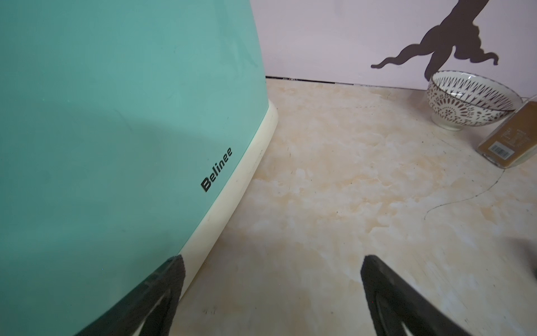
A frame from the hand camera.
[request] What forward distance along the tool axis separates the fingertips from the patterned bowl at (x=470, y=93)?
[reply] Around 27.3 centimeters
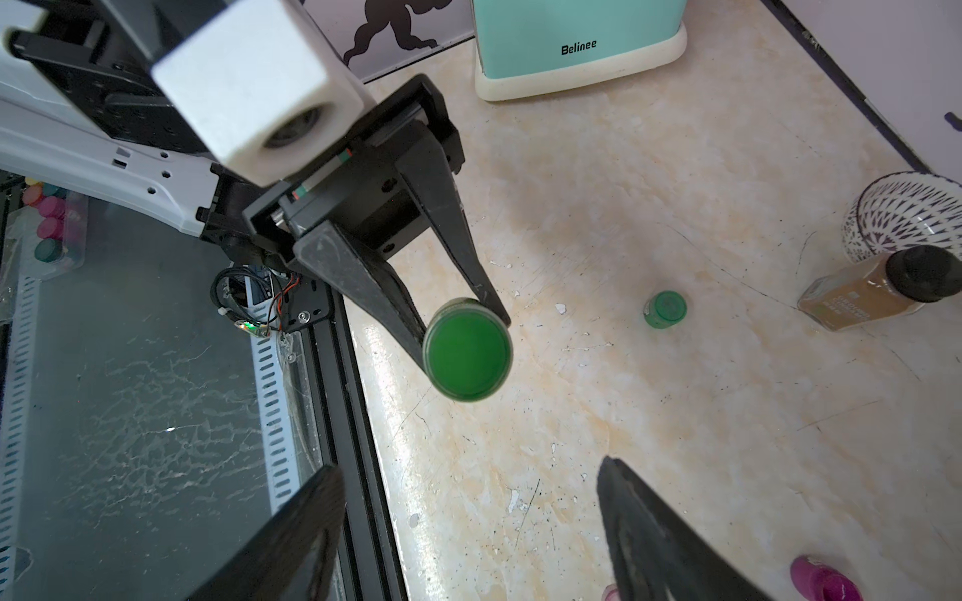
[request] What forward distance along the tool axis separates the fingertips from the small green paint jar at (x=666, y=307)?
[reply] Around 25.1 centimeters
